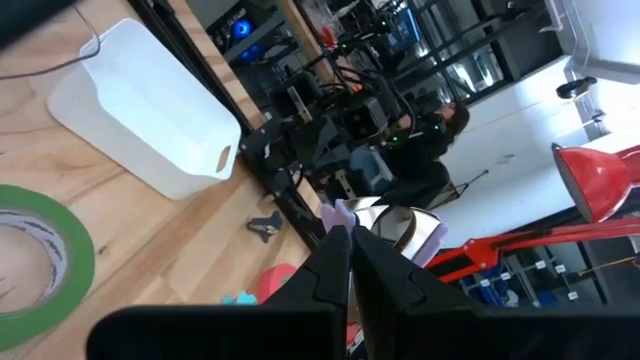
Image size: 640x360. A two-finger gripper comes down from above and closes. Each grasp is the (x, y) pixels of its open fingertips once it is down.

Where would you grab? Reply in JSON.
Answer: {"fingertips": [[254, 206], [276, 245]]}

